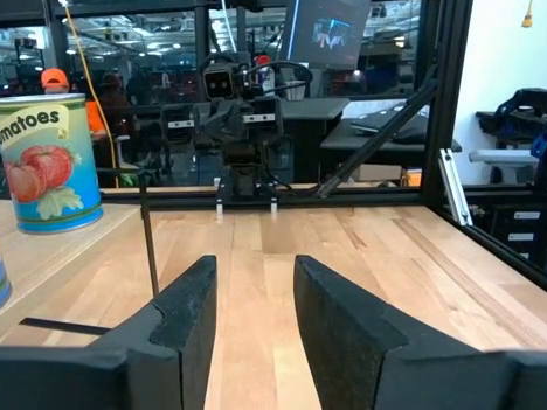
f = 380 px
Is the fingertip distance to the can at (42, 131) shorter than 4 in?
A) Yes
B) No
B
